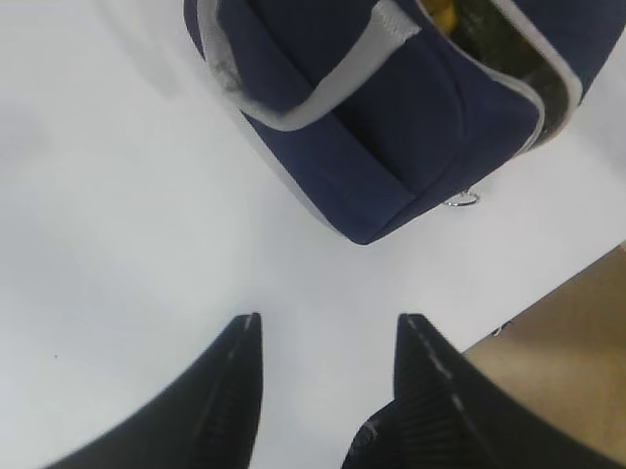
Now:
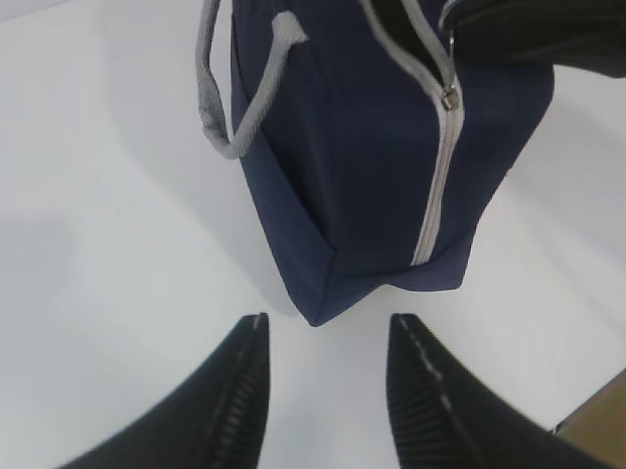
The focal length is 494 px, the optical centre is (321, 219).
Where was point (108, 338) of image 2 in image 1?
[68, 234]
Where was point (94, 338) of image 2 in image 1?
[53, 233]
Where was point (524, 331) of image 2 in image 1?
[484, 241]
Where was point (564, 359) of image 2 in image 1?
[517, 268]
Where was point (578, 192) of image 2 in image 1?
hidden
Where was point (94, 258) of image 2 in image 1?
[47, 149]
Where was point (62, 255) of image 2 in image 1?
[13, 144]
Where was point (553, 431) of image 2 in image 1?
[497, 332]
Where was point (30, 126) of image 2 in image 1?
out of view
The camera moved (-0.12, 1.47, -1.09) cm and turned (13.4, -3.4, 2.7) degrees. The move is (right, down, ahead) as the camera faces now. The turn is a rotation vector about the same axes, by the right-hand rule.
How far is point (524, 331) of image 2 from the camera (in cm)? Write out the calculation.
Same point in image 1: (484, 241)
Lens distortion: small
With the camera's turn undone = (484, 241) rotated by (-13.4, 3.4, -2.7) degrees = (528, 353)
Parallax in y = 353 - 331 = 22 px
Pixels from centre = 353 - 219 = 134 px
Depth = (focal length * move down - pixels from centre * move ahead) / parallax = (494 * 1.47 - 134 * (-1.09)) / 22 = (726.18 - (-146.06)) / 22 = 872.24 / 22 = 39.6 cm
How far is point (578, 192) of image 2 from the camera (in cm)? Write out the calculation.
Same point in image 1: hidden, so can't triangulate
Depth by eye ~ 45.1 cm
